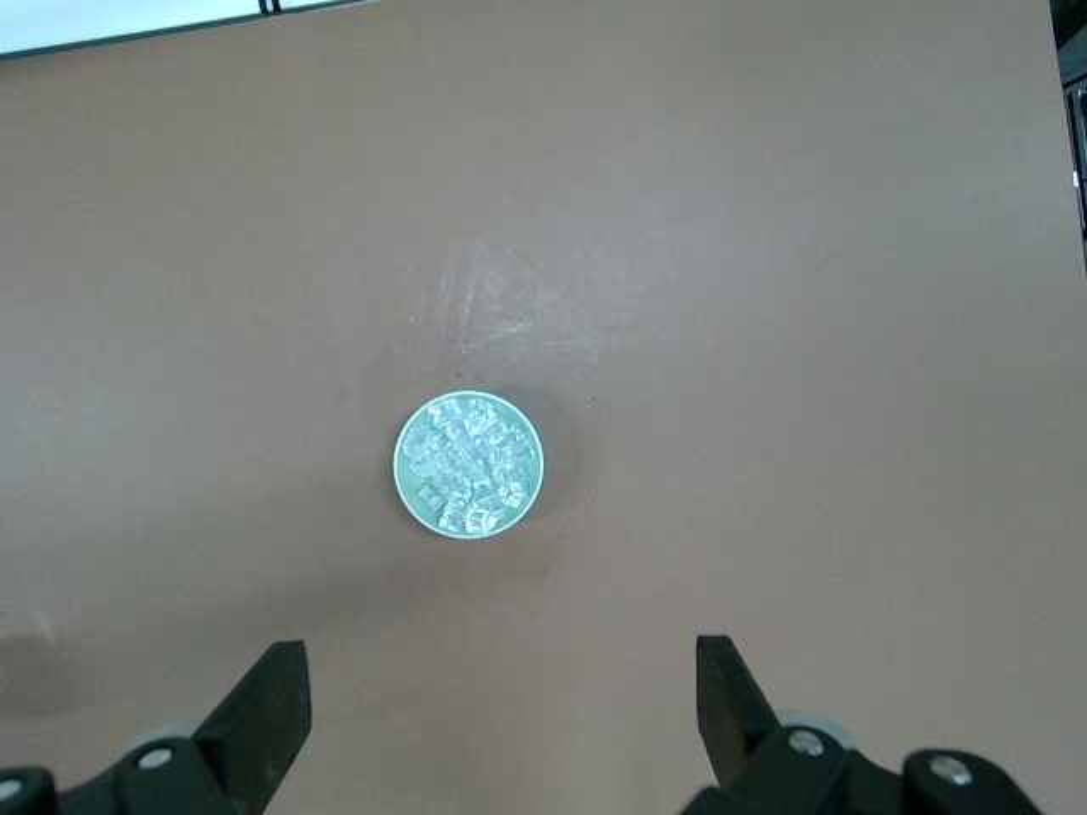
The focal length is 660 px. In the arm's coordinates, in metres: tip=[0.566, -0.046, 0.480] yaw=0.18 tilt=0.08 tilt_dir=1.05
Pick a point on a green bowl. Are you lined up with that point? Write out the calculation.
Green bowl: at (500, 457)
Going straight down, the gripper lands at: (506, 449)
Gap right in the image ≈ -0.006 m
Gap up in the image ≈ -0.007 m
Image right, in the arm's axes = (cos(yaw), sin(yaw)) = (cos(0.18), sin(0.18)) = (0.984, 0.179)
Image up, in the arm's axes = (-sin(yaw), cos(yaw)) = (-0.179, 0.984)
Move = gap right × image right + gap up × image up = -0.006 × (0.984, 0.179) + (-0.007) × (-0.179, 0.984) = (-0.005, -0.008) m
New position = tip + move = (0.566, -0.046) + (-0.005, -0.008) = (0.561, -0.054) m
Distance to move = √((-0.005)² + (-0.008)²) = 0.009 m
Lined up (within 0.02 m)? 0.009 < 0.02, so yes
